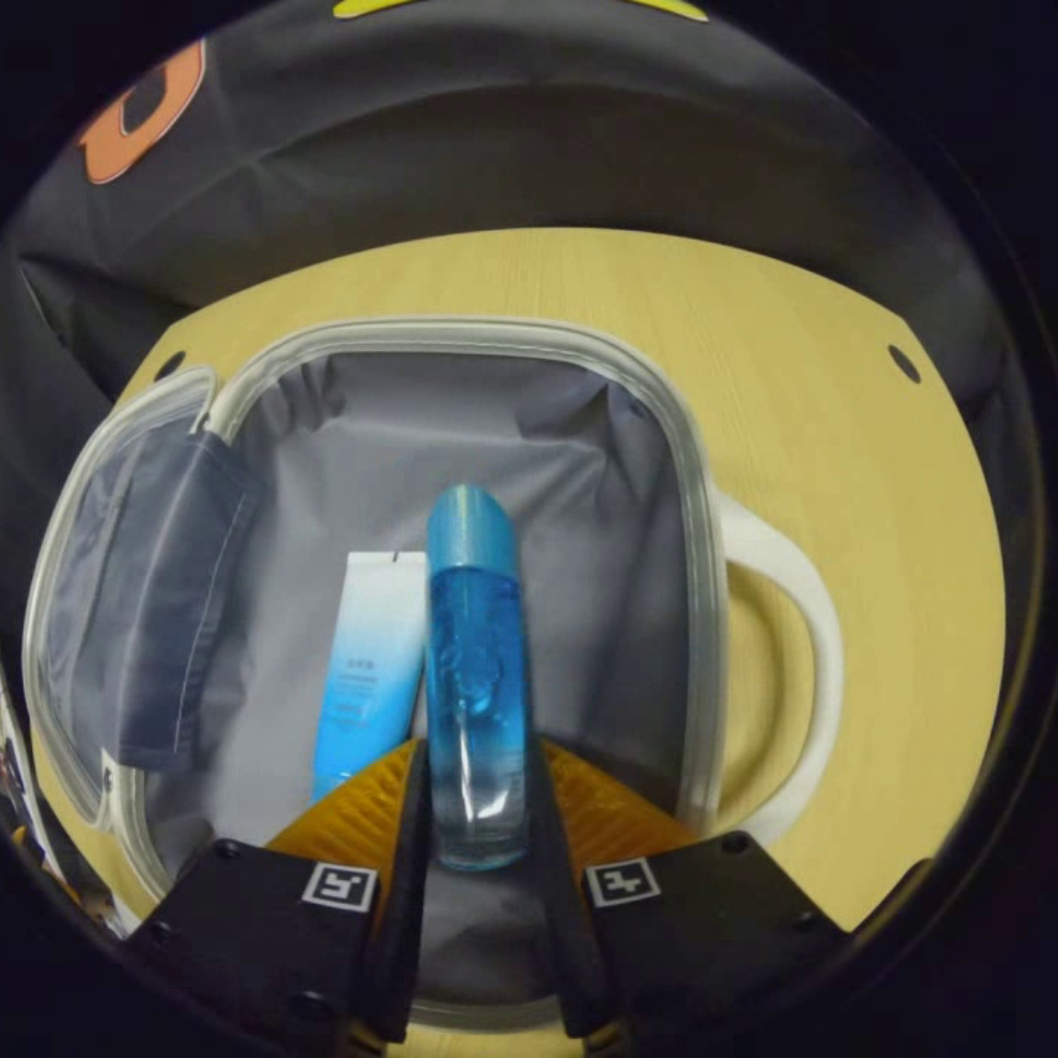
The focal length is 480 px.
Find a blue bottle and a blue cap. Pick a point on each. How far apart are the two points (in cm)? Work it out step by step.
Blue bottle: at (478, 641), depth: about 15.5 cm
Blue cap: at (470, 531), depth: about 18.1 cm
Difference across the image: about 4.3 cm
Depth difference = 18.1 - 15.5 = 2.6 cm
Total distance = sqrt(difference across the image^2 + depth difference^2) = sqrt(4.3^2 + 2.6^2) = 5.0 cm
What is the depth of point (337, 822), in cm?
10.2
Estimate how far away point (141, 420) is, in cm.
30.3
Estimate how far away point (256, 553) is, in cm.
23.8
